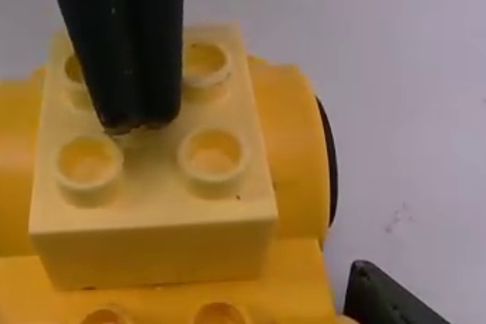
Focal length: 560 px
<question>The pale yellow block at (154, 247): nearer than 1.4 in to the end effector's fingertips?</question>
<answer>Yes</answer>
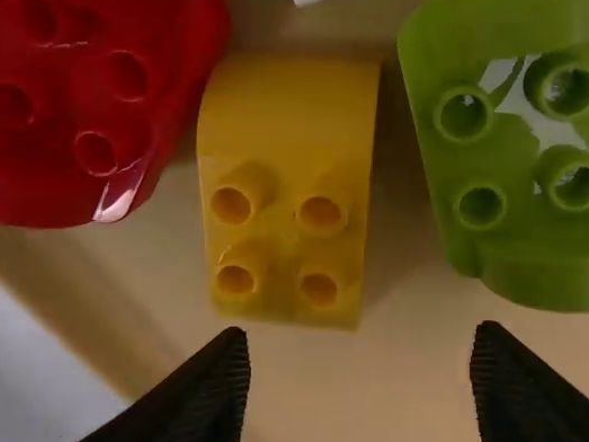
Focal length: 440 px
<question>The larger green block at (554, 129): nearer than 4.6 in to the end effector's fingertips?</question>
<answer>Yes</answer>
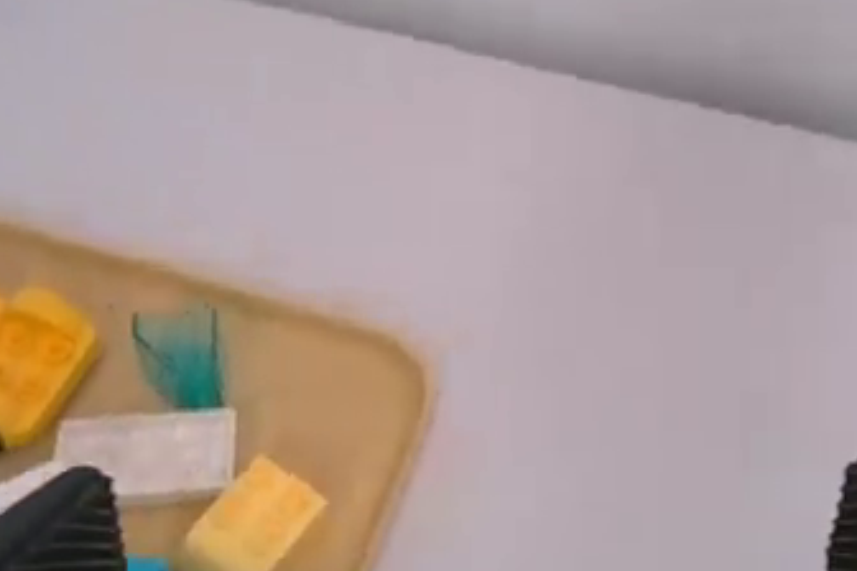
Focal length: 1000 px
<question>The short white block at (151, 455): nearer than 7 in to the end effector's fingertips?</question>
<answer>No</answer>
